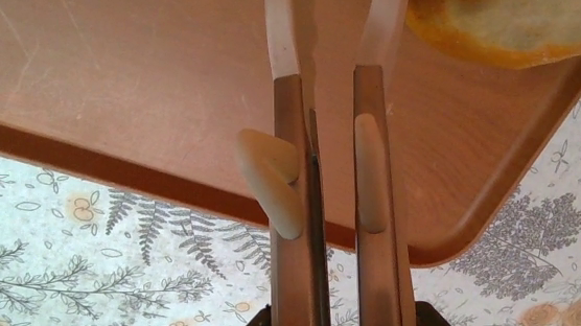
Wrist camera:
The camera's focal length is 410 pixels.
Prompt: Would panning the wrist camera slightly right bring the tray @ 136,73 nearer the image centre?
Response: no

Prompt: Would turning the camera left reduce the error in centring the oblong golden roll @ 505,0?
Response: no

